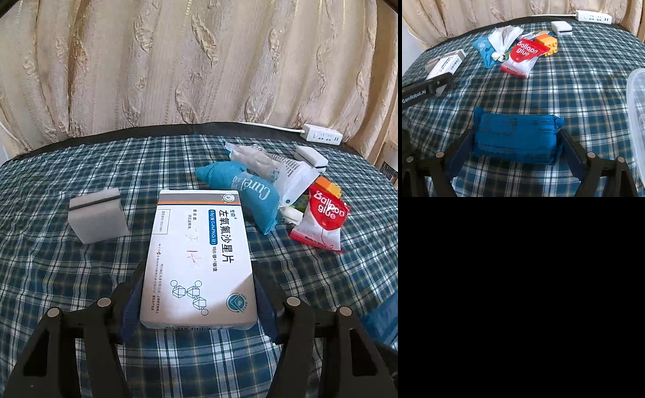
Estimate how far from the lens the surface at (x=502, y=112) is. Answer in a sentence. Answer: From the look of it, the surface at (x=502, y=112) is 15.9 cm from the camera.
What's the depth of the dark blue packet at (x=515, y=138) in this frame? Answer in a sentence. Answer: In this image, the depth of the dark blue packet at (x=515, y=138) is roughly 10.1 cm.
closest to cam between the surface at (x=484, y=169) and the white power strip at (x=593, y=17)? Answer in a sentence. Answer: Of the two, the surface at (x=484, y=169) and the white power strip at (x=593, y=17), the one nearest the camera is the surface at (x=484, y=169).
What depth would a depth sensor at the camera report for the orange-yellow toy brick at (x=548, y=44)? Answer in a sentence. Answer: The orange-yellow toy brick at (x=548, y=44) has a depth from the camera of 20.7 cm.
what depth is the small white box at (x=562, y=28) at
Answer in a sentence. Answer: The depth of the small white box at (x=562, y=28) is 26.3 cm.
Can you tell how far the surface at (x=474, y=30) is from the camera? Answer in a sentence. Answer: Looking through the camera, the surface at (x=474, y=30) is about 45.8 cm away.
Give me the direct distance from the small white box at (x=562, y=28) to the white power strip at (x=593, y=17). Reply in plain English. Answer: Straight-line distance, the small white box at (x=562, y=28) to the white power strip at (x=593, y=17): 26.2 cm.
